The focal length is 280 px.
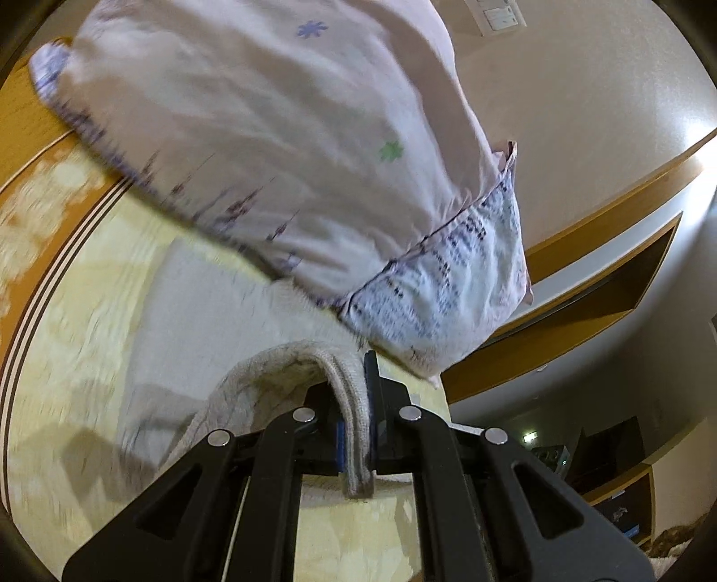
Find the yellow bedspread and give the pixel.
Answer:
[90,340]

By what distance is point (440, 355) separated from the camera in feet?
1.82

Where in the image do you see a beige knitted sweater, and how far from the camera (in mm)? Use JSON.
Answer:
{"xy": [215, 323], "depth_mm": 228}

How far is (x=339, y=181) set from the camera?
0.826 feet

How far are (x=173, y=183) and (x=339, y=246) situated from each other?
0.659 feet

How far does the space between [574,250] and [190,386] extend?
0.87 m

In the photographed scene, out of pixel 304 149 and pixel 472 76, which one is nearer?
pixel 304 149

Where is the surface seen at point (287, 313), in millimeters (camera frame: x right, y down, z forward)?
(-84, 27, 328)

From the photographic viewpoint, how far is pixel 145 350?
0.15 m

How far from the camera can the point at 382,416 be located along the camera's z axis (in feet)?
0.27

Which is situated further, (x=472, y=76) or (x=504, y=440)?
(x=472, y=76)

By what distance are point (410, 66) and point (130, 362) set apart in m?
0.33

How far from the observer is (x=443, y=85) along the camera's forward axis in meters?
0.20

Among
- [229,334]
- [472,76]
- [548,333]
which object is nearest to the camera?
[229,334]

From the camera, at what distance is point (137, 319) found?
6.50 inches

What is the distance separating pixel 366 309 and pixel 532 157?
420 mm

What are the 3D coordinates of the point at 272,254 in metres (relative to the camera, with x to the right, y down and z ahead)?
(-0.098, -0.043, 0.310)

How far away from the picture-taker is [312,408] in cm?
8.3

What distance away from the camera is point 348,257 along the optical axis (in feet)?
1.13
